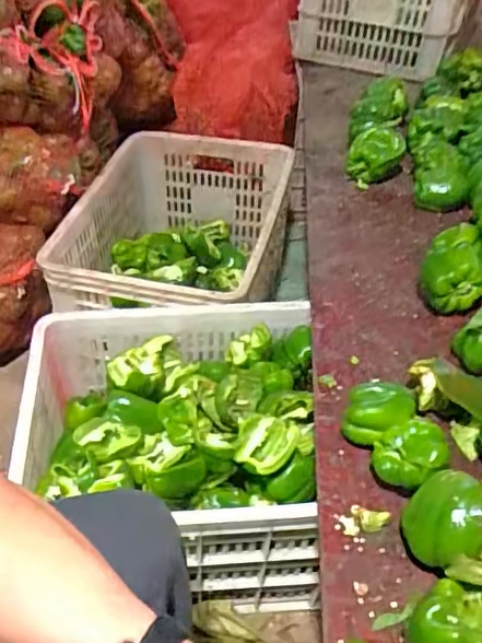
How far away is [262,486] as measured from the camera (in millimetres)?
751

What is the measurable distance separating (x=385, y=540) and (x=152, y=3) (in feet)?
4.099

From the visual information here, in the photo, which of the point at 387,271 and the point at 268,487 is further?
the point at 387,271

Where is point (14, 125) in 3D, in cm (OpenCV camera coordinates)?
(-41.0, -35.2, 111.3)

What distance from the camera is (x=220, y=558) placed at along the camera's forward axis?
2.368 ft

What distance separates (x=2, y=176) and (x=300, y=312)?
22.84 inches

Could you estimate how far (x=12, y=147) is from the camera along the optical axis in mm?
1063

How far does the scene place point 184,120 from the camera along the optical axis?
4.877 ft

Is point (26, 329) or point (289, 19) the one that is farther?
point (289, 19)

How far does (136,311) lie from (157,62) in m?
0.729

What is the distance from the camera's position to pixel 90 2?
1.090 meters

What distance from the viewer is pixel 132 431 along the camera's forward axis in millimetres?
737

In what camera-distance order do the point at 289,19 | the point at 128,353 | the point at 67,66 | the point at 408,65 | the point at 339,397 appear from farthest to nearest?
the point at 289,19
the point at 408,65
the point at 67,66
the point at 128,353
the point at 339,397

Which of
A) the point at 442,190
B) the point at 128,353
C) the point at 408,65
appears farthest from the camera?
the point at 408,65

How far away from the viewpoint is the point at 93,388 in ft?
3.091

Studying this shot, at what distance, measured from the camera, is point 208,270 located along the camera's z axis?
1.273m

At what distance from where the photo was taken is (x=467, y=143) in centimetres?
106.7

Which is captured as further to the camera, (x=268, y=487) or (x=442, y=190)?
(x=442, y=190)

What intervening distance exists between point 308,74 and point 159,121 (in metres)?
0.364

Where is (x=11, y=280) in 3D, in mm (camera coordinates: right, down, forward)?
(-409, -72, 1068)

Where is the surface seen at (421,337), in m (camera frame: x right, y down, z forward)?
(0.230, 0.022, 0.801)

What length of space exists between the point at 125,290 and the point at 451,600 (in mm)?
664

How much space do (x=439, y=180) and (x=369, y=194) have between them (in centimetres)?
11.1
